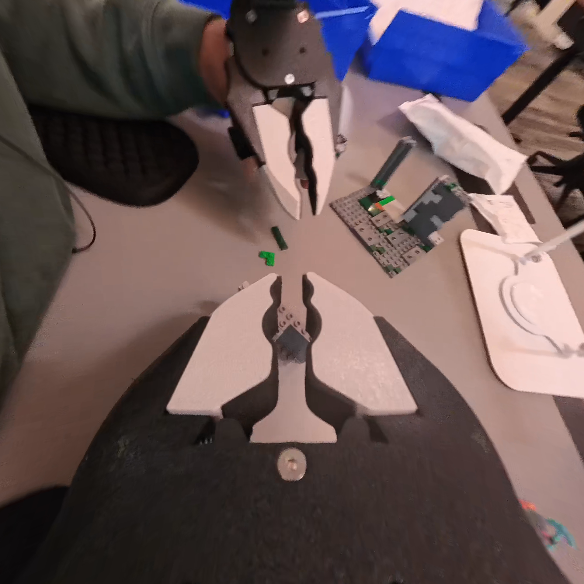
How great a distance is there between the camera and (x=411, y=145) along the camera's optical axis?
0.976 feet

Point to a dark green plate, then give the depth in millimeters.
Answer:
(279,238), 286 millimeters

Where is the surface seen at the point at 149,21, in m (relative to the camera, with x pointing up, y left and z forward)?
(0.237, 0.125, 0.215)

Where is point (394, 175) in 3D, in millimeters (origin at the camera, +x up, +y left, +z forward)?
(183, -162, 386)

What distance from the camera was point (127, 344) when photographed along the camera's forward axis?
0.696 ft

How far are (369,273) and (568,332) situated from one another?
289 mm

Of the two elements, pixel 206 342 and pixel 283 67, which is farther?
pixel 283 67

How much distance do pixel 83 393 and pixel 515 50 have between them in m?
0.823

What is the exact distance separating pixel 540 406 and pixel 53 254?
0.521m

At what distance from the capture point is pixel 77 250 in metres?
0.233

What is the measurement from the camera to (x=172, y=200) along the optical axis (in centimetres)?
27.9

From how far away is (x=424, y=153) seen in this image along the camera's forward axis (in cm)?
42.9

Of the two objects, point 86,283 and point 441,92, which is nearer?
point 86,283

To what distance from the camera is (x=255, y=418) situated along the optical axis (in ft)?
0.244

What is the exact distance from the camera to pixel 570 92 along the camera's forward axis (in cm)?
288.2

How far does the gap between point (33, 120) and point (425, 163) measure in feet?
1.723

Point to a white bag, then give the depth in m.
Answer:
(458, 142), 0.389 m

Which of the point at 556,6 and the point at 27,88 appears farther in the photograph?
the point at 556,6

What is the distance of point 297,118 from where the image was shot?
209 millimetres
